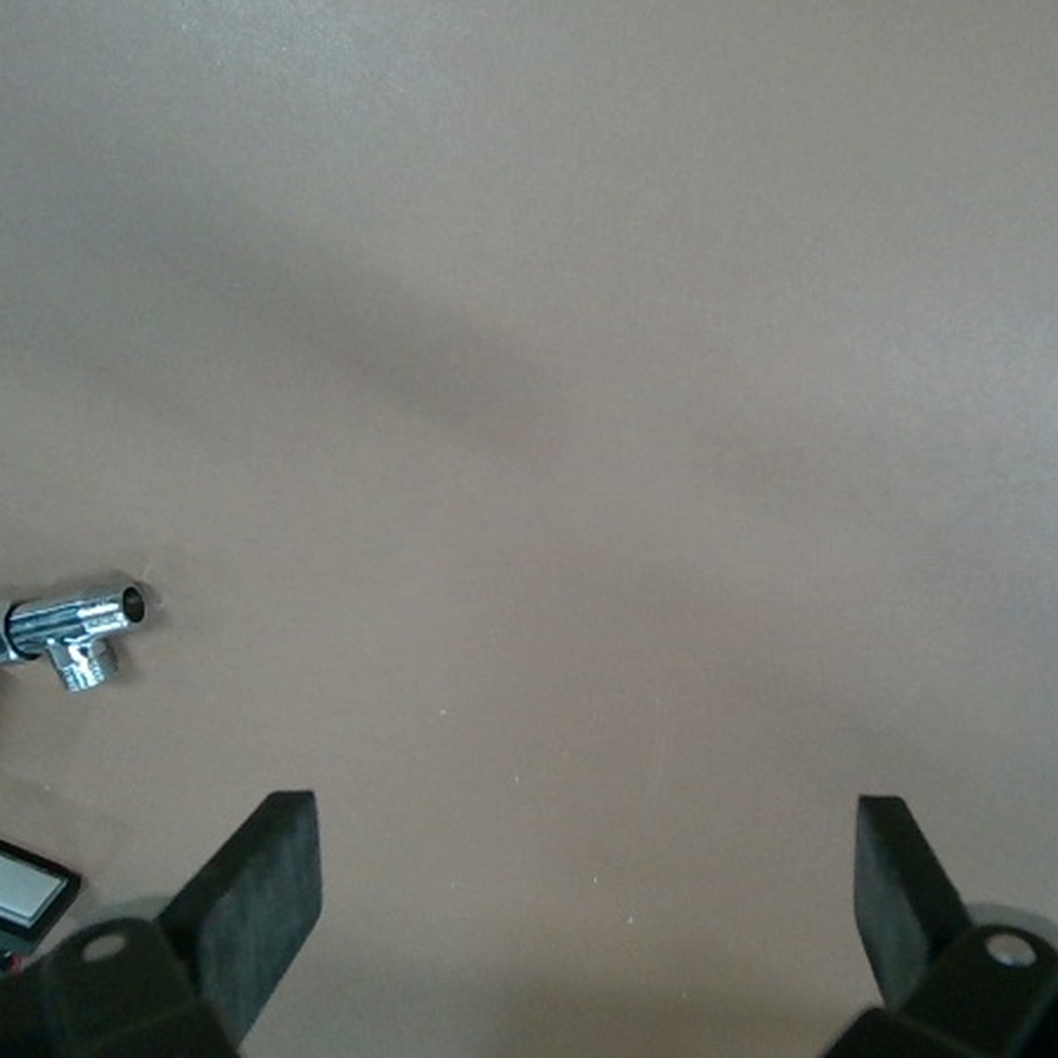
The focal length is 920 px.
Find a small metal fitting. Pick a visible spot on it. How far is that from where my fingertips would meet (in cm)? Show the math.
Where the fingertips would meet: pixel (586, 846), depth ≈ 16.4 cm
Small metal fitting: pixel (60, 626), depth ≈ 34.8 cm
Ahead = object depth - fingertip depth = 34.8 - 16.4 = 18.4 cm
Right of the fingertips ≈ -21.3 cm
Down from the fingertips ≈ -1.4 cm
Distance = √(ahead² + right² + down²) = √(18.4² + (-21.3)² + (-1.4)²) = 28.2 cm
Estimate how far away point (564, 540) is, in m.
0.358
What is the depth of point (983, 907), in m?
0.402
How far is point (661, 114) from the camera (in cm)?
31.7
